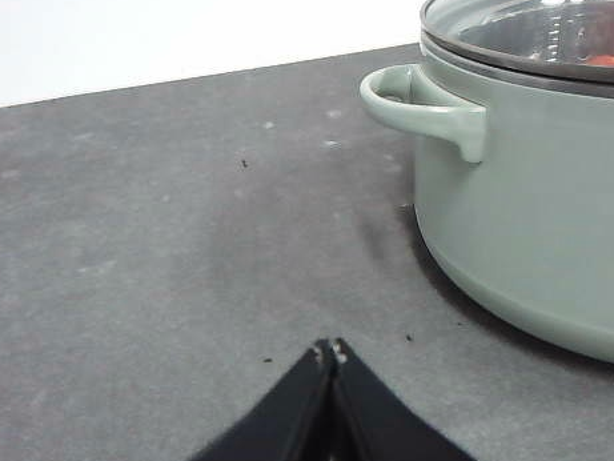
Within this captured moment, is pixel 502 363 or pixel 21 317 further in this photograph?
pixel 21 317

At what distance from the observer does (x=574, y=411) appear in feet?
0.832

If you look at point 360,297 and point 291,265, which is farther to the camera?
point 291,265

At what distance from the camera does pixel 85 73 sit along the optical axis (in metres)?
0.722

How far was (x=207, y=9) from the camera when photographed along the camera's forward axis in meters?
0.714

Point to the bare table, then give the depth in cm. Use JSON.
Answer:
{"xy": [133, 249], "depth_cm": 41.3}

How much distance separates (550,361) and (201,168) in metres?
0.328

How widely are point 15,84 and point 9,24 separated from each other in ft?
0.218

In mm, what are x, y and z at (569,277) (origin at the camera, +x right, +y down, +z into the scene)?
(106, 19, 240)

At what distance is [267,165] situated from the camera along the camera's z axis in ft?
1.645

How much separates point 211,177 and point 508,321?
0.942 feet

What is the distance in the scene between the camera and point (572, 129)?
21.4 cm

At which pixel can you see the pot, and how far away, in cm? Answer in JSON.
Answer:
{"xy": [586, 236], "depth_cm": 22.7}

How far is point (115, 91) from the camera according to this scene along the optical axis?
73.3cm

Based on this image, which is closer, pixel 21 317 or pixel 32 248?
pixel 21 317

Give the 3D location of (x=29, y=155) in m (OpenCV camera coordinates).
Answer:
(-0.262, -0.071, 0.588)

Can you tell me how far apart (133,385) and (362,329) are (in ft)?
0.386

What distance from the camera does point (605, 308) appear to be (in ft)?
0.778

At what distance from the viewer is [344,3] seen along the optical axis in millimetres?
743
